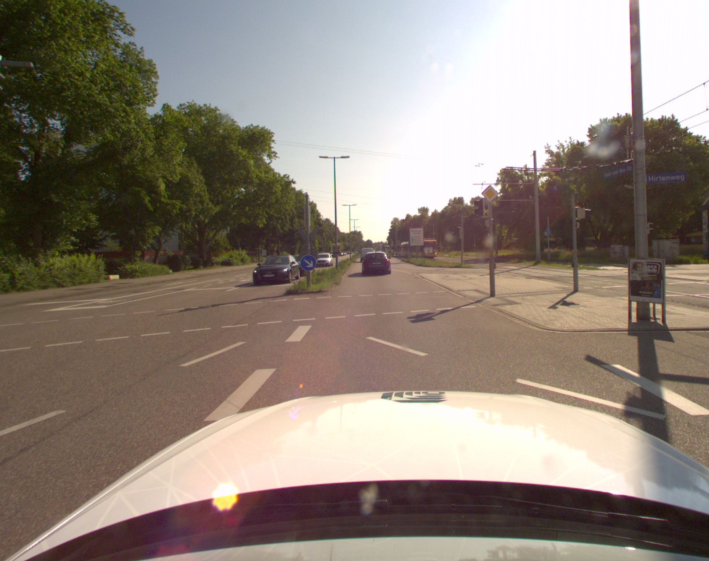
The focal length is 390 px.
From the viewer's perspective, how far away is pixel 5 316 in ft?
43.0

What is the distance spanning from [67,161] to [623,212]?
5706cm

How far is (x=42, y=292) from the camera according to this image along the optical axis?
21364 millimetres

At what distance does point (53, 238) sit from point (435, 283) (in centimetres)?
2244

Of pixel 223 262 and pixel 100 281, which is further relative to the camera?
pixel 223 262

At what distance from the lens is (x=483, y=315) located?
28.4ft

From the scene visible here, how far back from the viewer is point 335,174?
29.9 m

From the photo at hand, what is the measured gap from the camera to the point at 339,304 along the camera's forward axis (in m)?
11.2

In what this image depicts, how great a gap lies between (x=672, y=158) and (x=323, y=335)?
171ft

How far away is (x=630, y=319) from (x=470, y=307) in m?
3.57

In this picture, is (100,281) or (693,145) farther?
(693,145)

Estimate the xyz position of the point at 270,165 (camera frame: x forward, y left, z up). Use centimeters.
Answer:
(5178, 1058, 1490)

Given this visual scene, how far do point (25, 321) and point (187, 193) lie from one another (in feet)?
86.0

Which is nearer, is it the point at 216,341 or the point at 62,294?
the point at 216,341

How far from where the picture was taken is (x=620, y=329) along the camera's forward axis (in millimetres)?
6613

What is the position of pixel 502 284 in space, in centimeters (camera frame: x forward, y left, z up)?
(1580, -628, -18)

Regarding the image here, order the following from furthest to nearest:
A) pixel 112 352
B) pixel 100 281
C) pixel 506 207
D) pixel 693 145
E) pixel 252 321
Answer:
pixel 506 207 > pixel 693 145 > pixel 100 281 > pixel 252 321 > pixel 112 352

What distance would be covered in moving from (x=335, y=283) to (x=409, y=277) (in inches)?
250

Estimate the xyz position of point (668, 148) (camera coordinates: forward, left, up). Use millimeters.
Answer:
(43482, -40147, 16431)

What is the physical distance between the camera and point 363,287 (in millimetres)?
15971

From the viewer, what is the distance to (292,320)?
882 cm

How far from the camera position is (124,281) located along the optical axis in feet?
90.9

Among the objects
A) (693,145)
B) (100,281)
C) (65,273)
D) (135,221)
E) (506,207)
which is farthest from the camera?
(506,207)
